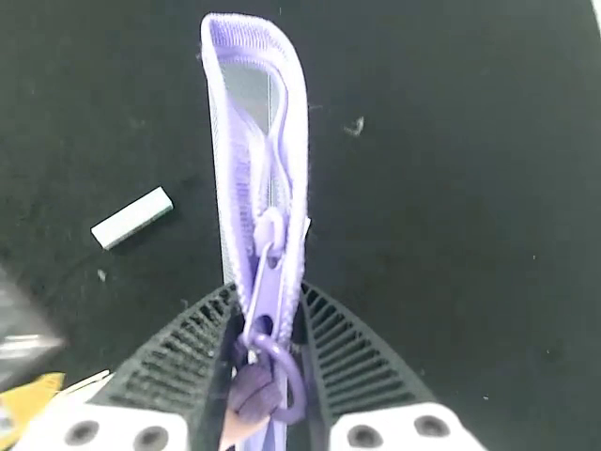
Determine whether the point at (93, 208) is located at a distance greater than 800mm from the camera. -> No.
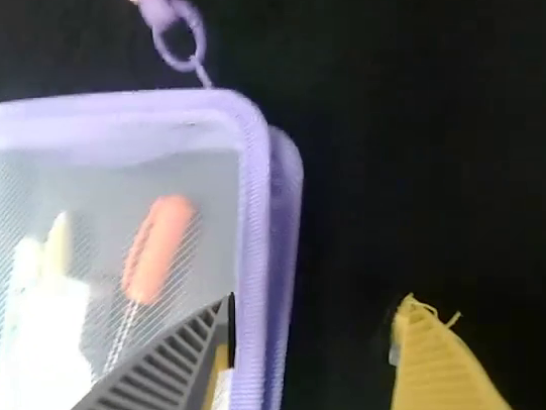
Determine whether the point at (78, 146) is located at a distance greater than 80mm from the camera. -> Yes.
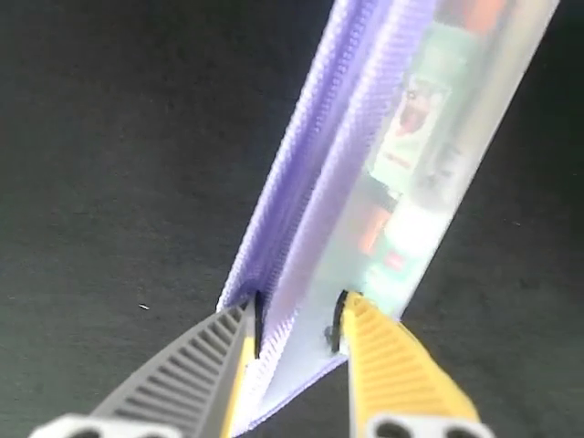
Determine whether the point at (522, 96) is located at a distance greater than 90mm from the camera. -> Yes.
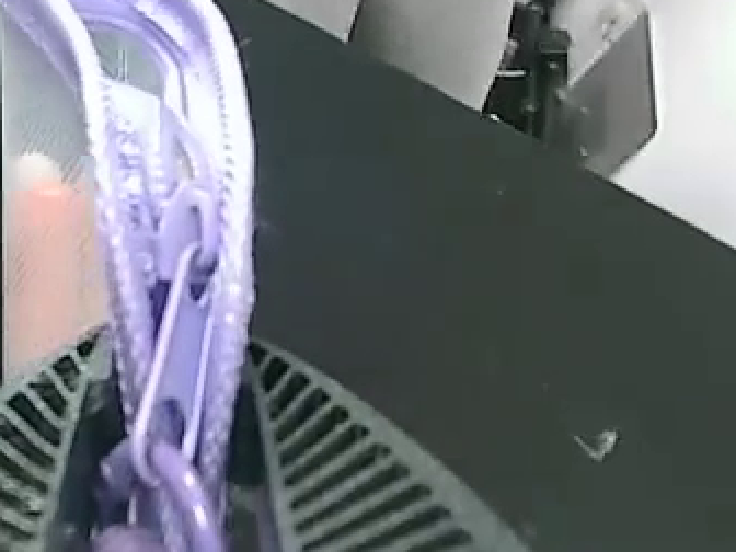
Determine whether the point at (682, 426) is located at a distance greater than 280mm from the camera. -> Yes.
